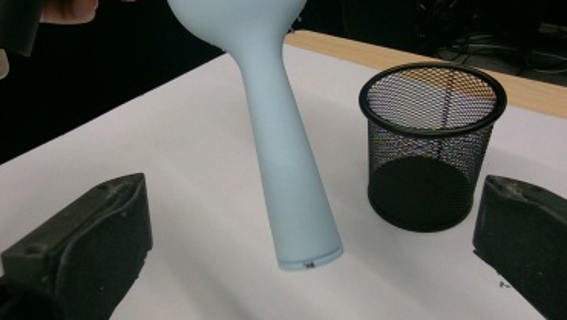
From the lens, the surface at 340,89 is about four hundred thirty-two millimetres away.
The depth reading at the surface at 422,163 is two hundred ten millimetres.
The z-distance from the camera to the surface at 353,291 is two hundred twenty-eight millimetres.
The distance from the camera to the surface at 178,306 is two hundred forty-three millimetres.
